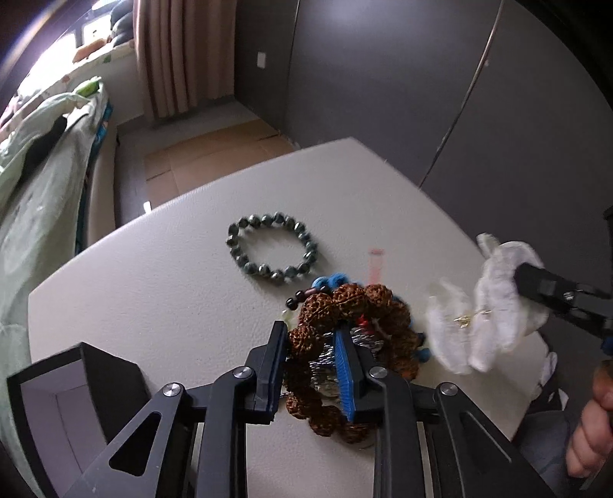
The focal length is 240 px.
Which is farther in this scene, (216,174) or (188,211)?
(216,174)

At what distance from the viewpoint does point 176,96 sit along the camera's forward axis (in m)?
0.947

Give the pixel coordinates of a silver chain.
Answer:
(326,363)

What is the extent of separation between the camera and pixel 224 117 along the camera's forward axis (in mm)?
1119

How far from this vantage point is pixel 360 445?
0.361 feet

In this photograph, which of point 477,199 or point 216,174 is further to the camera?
point 216,174

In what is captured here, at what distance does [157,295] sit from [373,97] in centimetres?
71.5

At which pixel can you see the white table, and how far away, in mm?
(161, 268), 153 mm

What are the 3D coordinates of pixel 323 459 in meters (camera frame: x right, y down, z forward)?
(0.009, 0.114, 0.104)

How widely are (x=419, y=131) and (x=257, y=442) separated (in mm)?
674

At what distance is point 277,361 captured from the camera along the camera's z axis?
88 mm

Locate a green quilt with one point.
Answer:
(34,184)

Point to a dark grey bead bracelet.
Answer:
(274, 251)

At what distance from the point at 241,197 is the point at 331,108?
0.722 metres

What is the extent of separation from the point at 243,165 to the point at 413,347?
95.4 cm

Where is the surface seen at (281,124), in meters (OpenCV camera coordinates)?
(-0.134, -0.695, 1.006)

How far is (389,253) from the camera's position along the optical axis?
0.184 meters

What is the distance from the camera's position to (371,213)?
20.4cm

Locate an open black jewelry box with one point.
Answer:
(72, 387)

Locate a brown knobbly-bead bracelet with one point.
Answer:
(345,302)

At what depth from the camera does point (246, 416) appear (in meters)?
0.064

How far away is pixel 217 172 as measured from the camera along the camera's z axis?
0.854m

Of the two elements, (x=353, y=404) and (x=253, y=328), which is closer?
(x=353, y=404)
